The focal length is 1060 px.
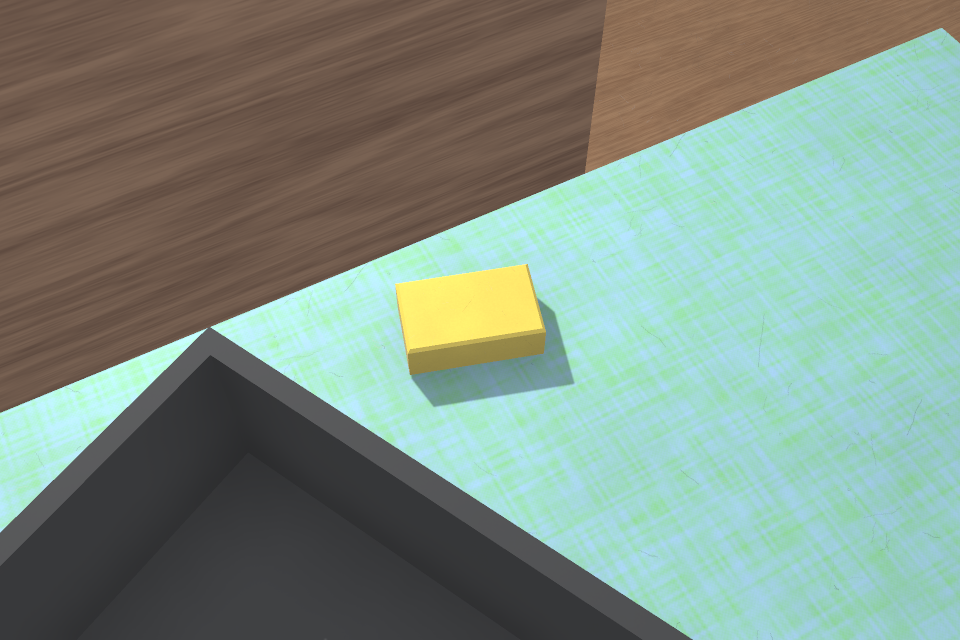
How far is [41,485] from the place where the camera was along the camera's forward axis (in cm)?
41.0

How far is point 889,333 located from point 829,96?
0.143 meters

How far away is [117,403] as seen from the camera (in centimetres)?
43.1

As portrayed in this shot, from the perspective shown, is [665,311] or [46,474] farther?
[665,311]

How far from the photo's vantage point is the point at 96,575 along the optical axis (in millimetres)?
364

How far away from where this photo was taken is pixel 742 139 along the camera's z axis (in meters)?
0.515

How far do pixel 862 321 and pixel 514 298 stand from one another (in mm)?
152

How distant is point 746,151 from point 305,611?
29.7 centimetres

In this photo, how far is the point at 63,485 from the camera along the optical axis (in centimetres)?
32.9

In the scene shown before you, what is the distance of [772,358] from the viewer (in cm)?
44.4

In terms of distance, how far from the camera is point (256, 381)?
350 mm

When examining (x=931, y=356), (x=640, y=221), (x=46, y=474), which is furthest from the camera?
(x=640, y=221)

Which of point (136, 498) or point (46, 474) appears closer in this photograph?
point (136, 498)

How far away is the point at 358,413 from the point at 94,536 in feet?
0.381

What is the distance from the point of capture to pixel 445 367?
43.8cm

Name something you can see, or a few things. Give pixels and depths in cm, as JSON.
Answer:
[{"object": "block", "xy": [470, 319], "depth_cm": 43.2}]

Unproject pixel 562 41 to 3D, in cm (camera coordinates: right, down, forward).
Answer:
(7.1, -23.9, 90.6)

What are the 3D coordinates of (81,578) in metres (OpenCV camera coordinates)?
(-0.134, 0.087, 0.356)
